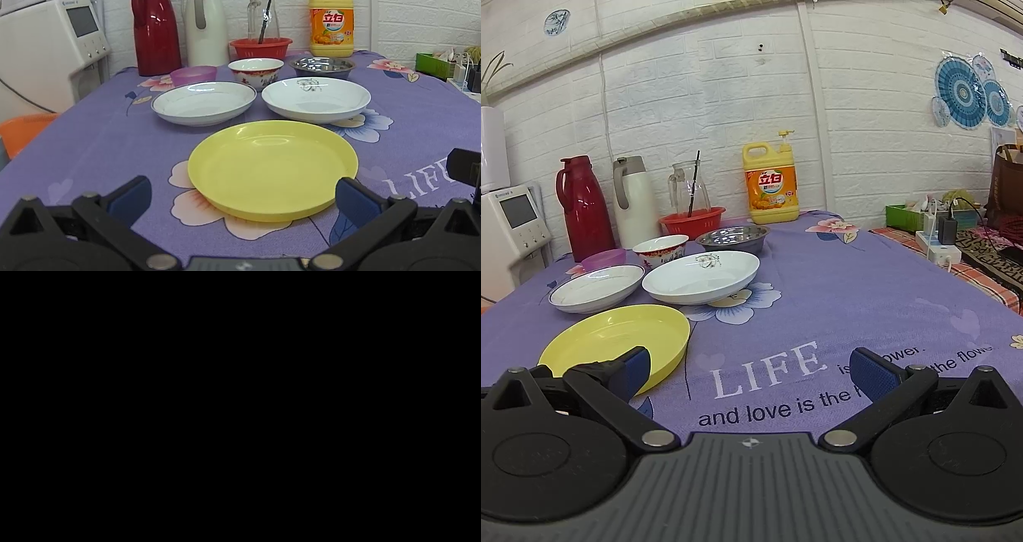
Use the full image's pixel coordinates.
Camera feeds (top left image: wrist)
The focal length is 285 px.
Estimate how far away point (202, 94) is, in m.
0.539
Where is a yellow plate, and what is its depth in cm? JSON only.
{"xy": [272, 167], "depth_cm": 31.8}
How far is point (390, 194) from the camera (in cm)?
25.1
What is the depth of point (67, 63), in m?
0.695
